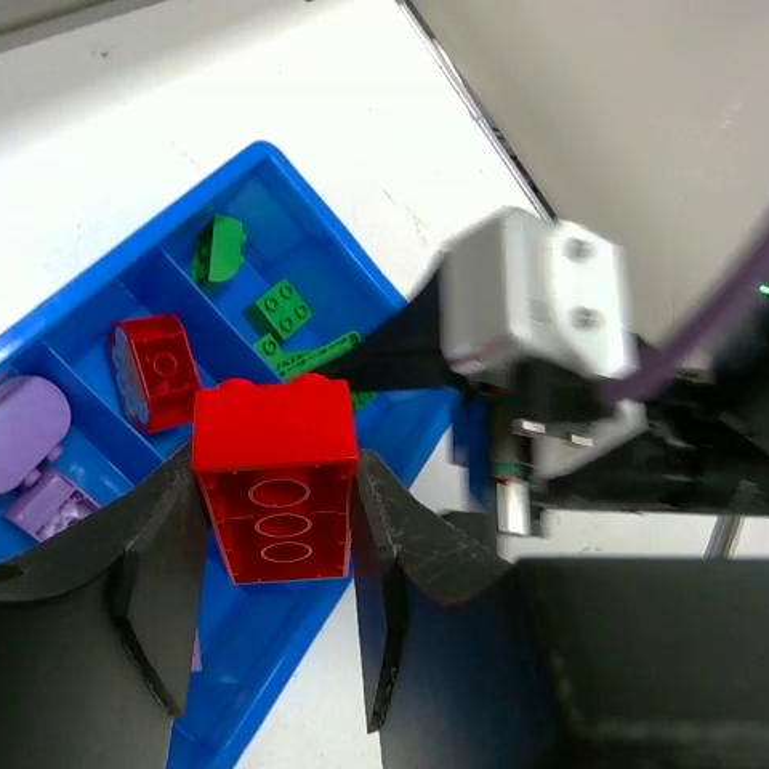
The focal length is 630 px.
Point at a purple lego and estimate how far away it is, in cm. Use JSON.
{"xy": [53, 503], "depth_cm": 30.7}
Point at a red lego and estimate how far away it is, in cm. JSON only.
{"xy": [149, 351], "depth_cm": 34.1}
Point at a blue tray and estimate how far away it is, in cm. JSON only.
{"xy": [257, 632], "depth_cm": 32.5}
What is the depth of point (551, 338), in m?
0.15
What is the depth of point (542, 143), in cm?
69.5
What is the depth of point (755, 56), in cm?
53.5
